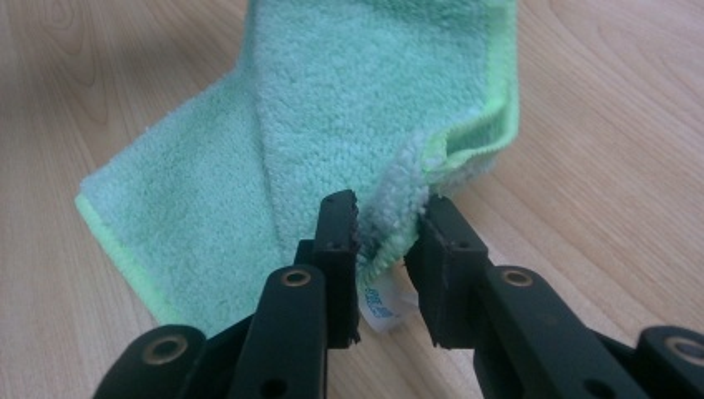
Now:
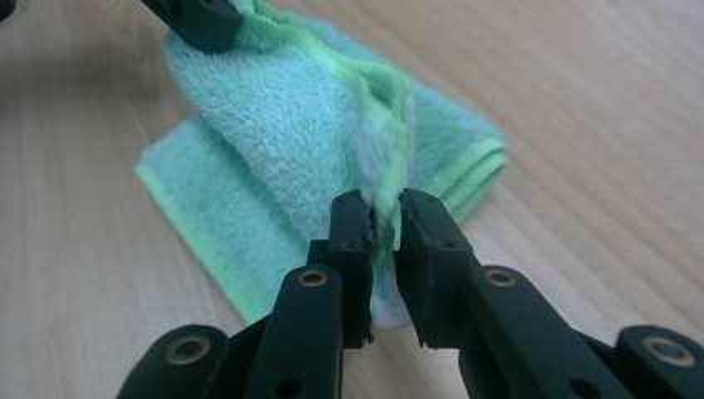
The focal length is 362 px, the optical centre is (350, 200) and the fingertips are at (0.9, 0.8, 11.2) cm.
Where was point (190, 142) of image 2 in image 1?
[131, 169]
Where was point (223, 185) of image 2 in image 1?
[165, 214]
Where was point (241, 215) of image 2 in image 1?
[184, 245]
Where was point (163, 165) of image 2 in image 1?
[101, 196]
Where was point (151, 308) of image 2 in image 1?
[90, 349]
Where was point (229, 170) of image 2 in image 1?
[173, 197]
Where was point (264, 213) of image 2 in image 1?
[208, 242]
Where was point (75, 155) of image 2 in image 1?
[18, 185]
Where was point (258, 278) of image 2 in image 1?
[198, 312]
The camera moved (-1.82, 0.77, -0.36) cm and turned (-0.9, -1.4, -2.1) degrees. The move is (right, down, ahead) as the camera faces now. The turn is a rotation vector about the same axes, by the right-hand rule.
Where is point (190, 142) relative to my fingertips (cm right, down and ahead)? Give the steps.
In image 1: (131, 169)
Lens distortion: small
Without the rotation = (131, 169) rotated by (0.9, 1.4, 2.1) degrees = (144, 156)
Parallax in x = 144 - 190 = -46 px
Pixels from centre = 144 - 350 = -206 px
Depth = (focal length · move right - pixels from centre · move ahead) / parallax = (362 · (-1.82) - (-206) · (-0.36)) / (-46) = (-658.84 - 74.16) / (-46) = -733 / (-46) = 15.9 cm
Right of the camera = (x - centre x) · depth / focal length = (190 - 350) · 15.9 / 362 = -7.0 cm
Down from the camera = (y - centre y) · depth / focal length = (142 - 200) · 15.9 / 362 = -2.5 cm
From the fingertips = (right, down, depth) - fingertips = (-7.0, -2.5, 15.9) - (0.9, 0.8, 11.2) = (-7.9, -3.3, 4.7) cm
Is that point where the fingertips would close? no
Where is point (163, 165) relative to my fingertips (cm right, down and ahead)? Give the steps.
In image 1: (101, 196)
Lens distortion: small
Without the rotation = (101, 196) rotated by (0.9, 1.4, 2.1) degrees = (114, 182)
Parallax in x = 114 - 163 = -49 px
Pixels from centre = 114 - 350 = -236 px
Depth = (focal length · move right - pixels from centre · move ahead) / parallax = (362 · (-1.82) - (-236) · (-0.36)) / (-49) = (-658.84 - 84.96) / (-49) = -743.8 / (-49) = 15.2 cm
Right of the camera = (x - centre x) · depth / focal length = (163 - 350) · 15.2 / 362 = -7.9 cm
Down from the camera = (y - centre y) · depth / focal length = (165 - 200) · 15.2 / 362 = -1.5 cm
From the fingertips = (right, down, depth) - fingertips = (-7.9, -1.5, 15.2) - (0.9, 0.8, 11.2) = (-8.8, -2.3, 4.0) cm
Is that point where the fingertips would close? no
